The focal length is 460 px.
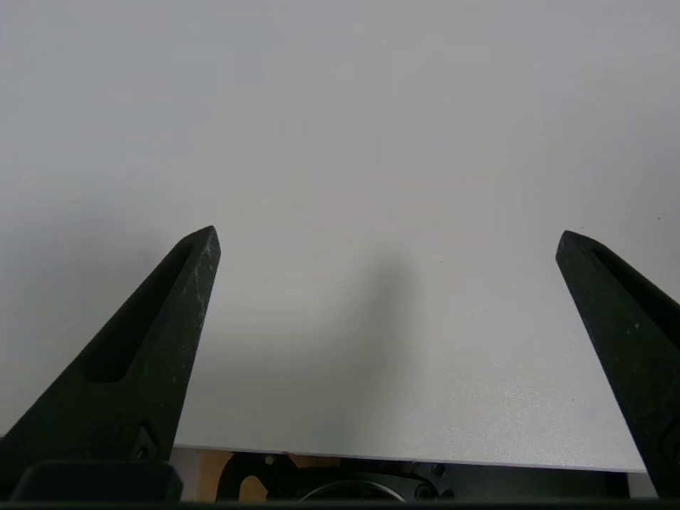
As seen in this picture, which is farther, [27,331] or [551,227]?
[551,227]

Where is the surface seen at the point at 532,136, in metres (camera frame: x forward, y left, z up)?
(0.220, -0.094, 0.058)

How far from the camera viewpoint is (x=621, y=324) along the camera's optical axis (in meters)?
0.092

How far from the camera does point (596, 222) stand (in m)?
0.206

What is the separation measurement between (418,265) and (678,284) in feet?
0.382

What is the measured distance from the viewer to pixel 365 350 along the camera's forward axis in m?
0.183

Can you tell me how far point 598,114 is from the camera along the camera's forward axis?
22.6 cm

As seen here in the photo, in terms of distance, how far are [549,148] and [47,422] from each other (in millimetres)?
222

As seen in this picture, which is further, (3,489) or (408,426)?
(408,426)

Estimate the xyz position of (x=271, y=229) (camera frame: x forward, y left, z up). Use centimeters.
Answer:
(20.0, 2.9, 1.1)

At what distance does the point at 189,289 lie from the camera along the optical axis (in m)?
0.101

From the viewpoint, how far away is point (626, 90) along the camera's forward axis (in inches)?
9.14

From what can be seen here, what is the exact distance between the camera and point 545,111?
0.226 meters

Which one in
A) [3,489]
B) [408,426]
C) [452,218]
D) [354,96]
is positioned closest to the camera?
[3,489]

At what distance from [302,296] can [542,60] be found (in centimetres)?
17.7

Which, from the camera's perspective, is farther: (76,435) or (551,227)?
(551,227)

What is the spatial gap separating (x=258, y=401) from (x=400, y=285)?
7.3 cm

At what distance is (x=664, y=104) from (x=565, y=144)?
0.206 feet

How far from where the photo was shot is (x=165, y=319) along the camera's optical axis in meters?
0.088

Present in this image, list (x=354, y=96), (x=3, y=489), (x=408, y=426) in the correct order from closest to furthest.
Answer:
(x=3, y=489) < (x=408, y=426) < (x=354, y=96)

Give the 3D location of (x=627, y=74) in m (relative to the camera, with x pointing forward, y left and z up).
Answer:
(0.236, -0.152, 0.096)

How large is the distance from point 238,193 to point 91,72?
100 mm

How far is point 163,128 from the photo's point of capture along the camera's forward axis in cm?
21.6
